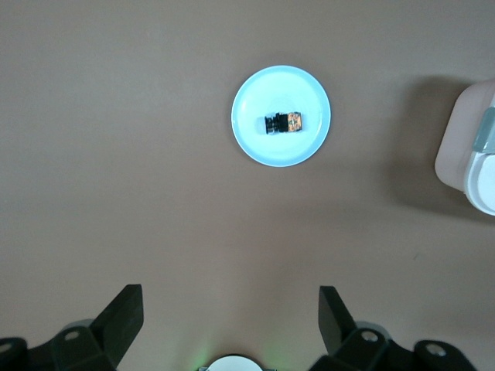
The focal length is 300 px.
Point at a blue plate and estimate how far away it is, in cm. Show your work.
Location: (284, 89)
Edges: (281, 66), (281, 166)
Apparent size = 166 − 66 = 100 px
Physical size ≈ 18.6 cm
Distance = focal length × physical size / apparent size = 300 × 18.6 / 100 = 55.8 cm
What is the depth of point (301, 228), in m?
0.63
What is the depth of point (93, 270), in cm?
66.4
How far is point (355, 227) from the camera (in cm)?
62.5
